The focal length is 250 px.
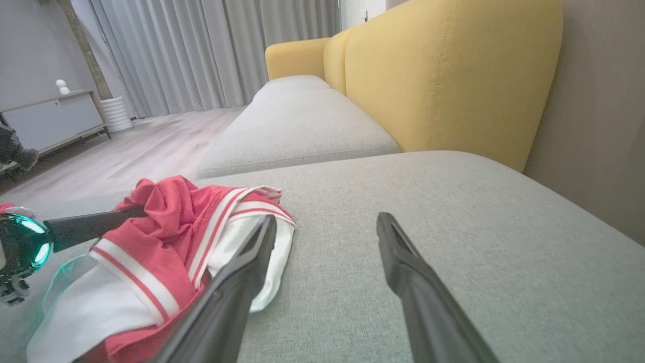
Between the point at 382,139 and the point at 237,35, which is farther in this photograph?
the point at 237,35

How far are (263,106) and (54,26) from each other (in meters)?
2.860

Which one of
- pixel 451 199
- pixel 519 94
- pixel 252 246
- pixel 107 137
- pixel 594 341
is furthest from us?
pixel 107 137

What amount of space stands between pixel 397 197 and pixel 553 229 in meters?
0.166

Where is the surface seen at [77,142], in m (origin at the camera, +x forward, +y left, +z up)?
(2.455, 2.525, 0.610)

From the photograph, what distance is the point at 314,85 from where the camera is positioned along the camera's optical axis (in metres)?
1.683

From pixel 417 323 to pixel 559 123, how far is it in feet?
2.433

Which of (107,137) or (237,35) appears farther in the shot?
(237,35)

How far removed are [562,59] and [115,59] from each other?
4.285 m

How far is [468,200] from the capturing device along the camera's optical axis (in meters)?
0.308

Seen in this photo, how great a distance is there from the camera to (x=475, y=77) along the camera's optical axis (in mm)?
512

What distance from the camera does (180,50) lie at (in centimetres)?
307.5

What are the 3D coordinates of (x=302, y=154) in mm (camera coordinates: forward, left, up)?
(621, 52, 119)

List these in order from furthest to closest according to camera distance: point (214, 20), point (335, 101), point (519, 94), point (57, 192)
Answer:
point (214, 20), point (57, 192), point (335, 101), point (519, 94)

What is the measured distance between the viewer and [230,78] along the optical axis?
10.803 feet

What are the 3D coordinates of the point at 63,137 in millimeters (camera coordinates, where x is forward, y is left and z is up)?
(1991, 2178, 541)

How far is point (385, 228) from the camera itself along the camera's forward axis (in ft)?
0.317

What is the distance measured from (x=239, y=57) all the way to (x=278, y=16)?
70.0cm

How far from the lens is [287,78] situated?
2.278 metres

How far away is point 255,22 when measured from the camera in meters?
3.026

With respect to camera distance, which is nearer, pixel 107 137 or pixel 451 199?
pixel 451 199

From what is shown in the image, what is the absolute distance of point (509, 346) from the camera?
0.167 metres

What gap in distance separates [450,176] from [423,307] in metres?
0.350
